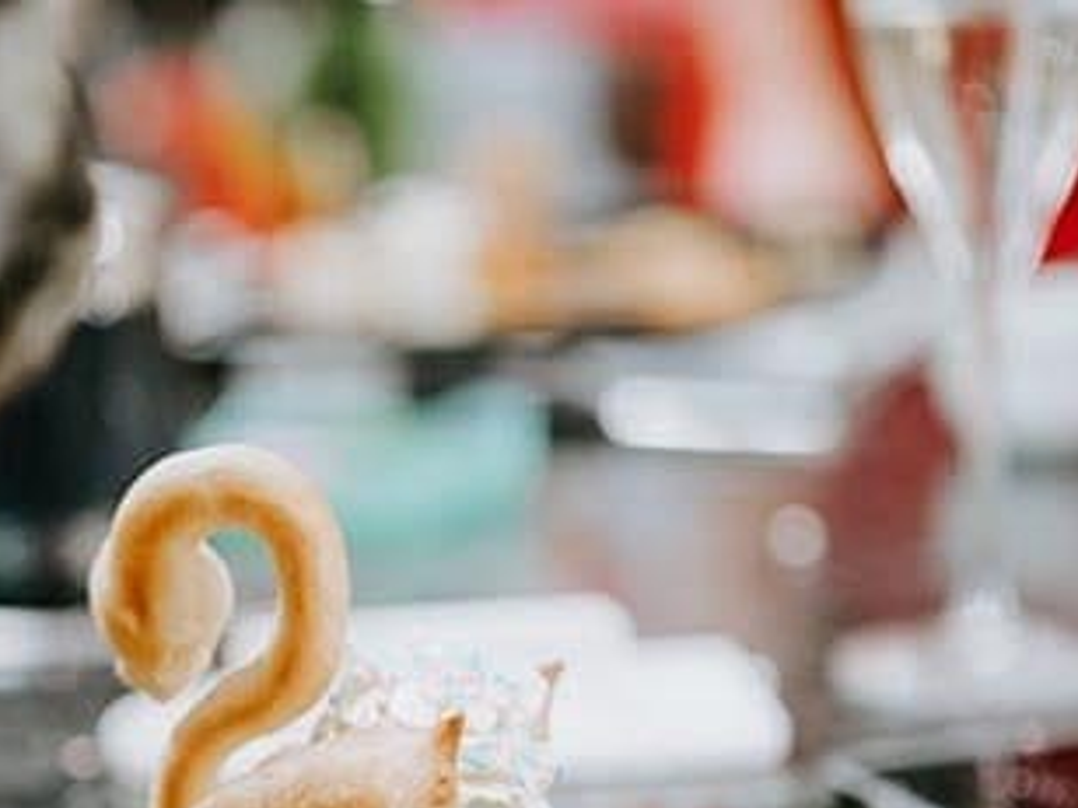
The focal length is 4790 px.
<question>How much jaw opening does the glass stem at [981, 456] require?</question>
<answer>Roughly 0.010 m.</answer>
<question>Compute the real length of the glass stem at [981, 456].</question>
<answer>Roughly 0.084 m.</answer>
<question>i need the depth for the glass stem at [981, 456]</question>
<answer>Roughly 1.091 m.</answer>
